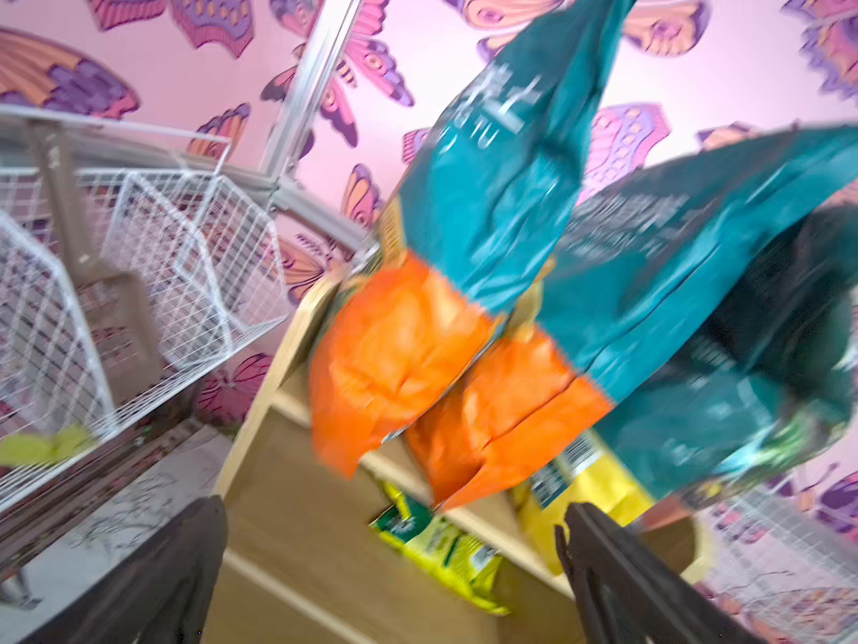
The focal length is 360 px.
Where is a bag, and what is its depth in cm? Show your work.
Position in the image: (474, 218)
Edges: (400, 184), (540, 268)
Size in pixels = √((540 - 400)² + (268 - 184)²) = 163 px
Actual size ≈ 10.1 cm
Depth = focal length × actual size / size in pixels = 360 × 10.1 / 163 = 22.3 cm
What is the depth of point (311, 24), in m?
0.457
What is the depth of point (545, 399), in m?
0.215
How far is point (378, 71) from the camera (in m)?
0.486
